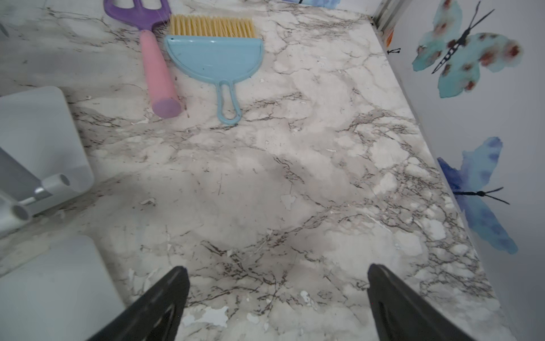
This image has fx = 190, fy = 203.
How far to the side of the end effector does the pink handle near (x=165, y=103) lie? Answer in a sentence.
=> To be in line with the pink handle near (x=165, y=103), the fingertips should slide 4.2 in to the left.
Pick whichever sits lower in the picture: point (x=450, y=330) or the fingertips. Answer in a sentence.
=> In the picture, point (x=450, y=330) appears lower than the fingertips.
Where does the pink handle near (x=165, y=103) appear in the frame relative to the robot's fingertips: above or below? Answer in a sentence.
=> The pink handle near (x=165, y=103) appears above the robot's fingertips in the frame.
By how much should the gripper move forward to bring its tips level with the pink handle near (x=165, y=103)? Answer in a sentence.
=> The remaining forward travel before the fingers are even with the pink handle near (x=165, y=103) is 5.1 in.
